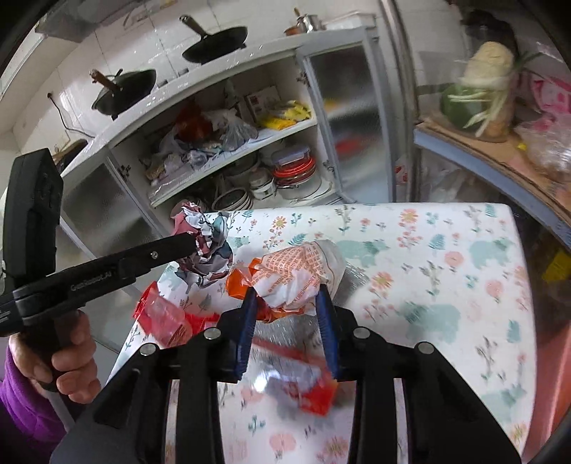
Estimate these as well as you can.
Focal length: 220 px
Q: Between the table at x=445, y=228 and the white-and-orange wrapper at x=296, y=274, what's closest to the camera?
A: That would be the white-and-orange wrapper.
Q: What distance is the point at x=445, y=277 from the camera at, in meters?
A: I'd estimate 0.178 meters.
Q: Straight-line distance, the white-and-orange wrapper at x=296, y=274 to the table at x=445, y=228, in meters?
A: Around 0.207 meters.
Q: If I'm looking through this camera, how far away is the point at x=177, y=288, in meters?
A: Somewhere near 0.292 meters.
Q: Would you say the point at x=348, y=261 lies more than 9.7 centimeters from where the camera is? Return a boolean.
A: True
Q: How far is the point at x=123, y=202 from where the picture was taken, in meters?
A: About 0.708 meters from the camera.
